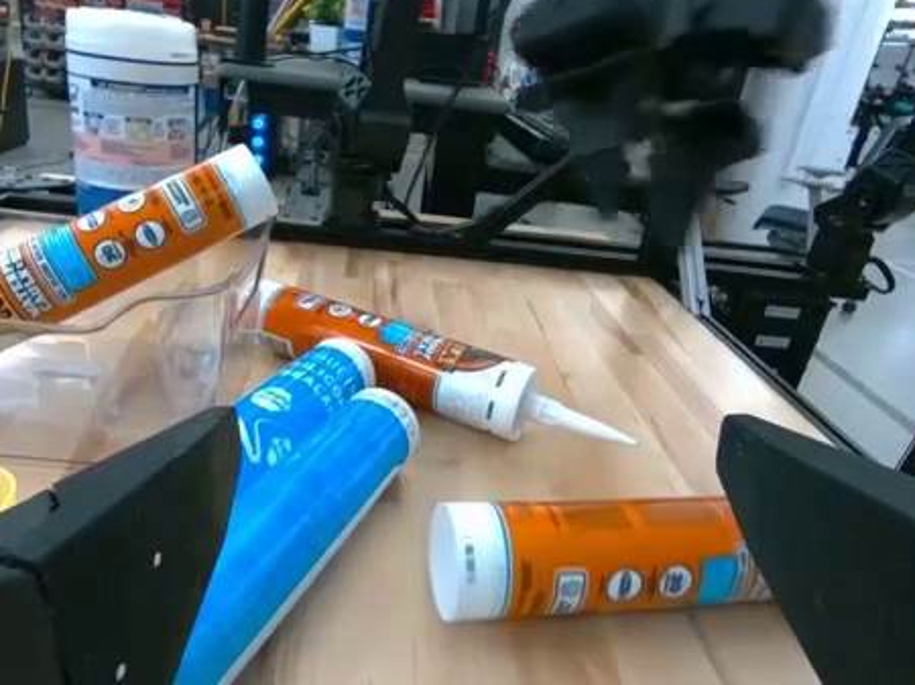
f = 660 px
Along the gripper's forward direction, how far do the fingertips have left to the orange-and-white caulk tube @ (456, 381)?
0.271 m.
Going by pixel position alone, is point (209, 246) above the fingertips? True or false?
True.
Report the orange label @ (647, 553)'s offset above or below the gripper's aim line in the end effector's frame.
0.129 m down.
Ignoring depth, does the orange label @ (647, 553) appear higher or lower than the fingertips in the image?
Lower.
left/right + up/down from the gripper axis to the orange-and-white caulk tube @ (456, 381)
0.006 m right / 0.114 m down.
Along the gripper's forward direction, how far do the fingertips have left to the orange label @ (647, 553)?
0.130 m.
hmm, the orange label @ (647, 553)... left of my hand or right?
Right.
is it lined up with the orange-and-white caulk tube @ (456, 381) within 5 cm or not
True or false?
False.
